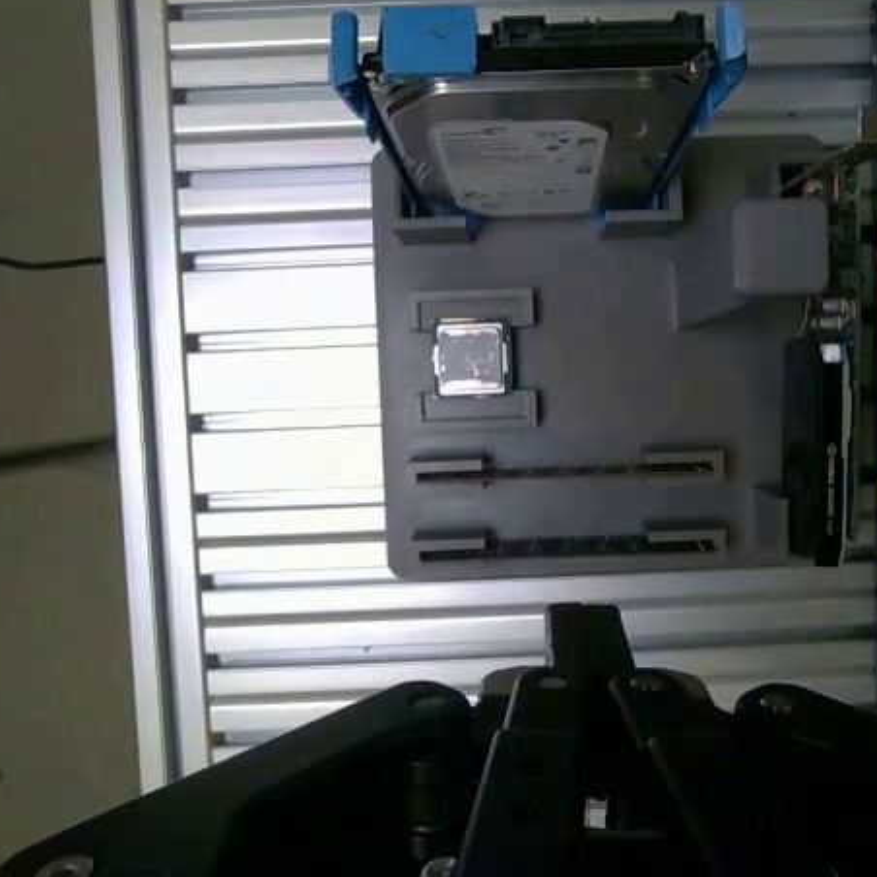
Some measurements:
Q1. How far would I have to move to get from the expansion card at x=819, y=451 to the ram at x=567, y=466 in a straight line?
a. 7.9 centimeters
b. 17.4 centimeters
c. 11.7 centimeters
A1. c.

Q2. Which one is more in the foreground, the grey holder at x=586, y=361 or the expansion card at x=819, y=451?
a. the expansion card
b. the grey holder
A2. a.

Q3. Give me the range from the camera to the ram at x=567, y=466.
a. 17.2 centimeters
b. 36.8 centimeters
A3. b.

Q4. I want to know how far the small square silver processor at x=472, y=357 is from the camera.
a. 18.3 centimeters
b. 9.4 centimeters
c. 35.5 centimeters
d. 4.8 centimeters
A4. c.

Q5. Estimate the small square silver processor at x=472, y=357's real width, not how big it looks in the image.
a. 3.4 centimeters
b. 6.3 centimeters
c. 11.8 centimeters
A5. a.

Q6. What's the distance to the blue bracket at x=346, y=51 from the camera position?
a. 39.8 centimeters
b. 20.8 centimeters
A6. b.

